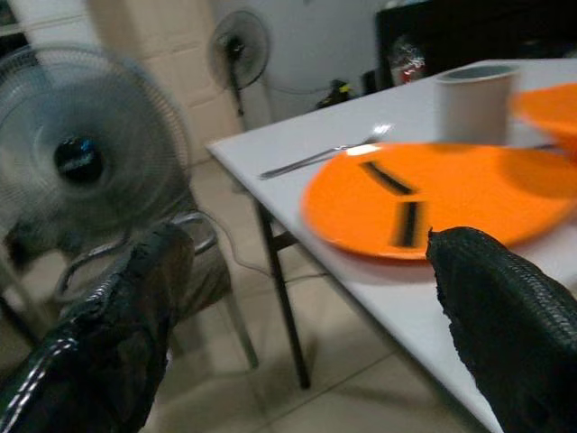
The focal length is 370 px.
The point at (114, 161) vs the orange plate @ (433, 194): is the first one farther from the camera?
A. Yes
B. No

A

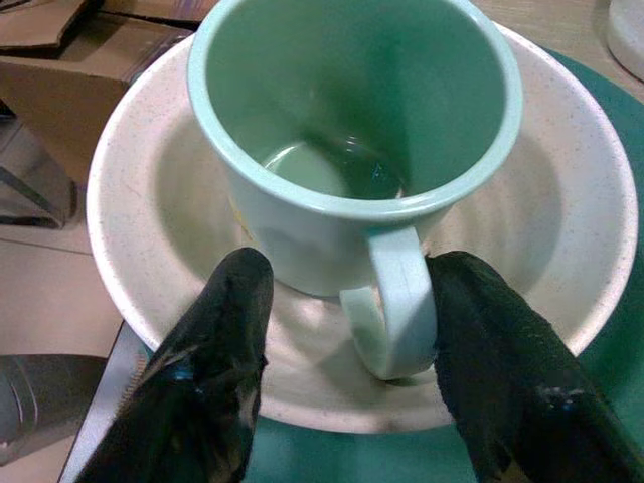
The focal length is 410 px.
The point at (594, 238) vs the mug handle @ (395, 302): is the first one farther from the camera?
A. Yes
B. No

A

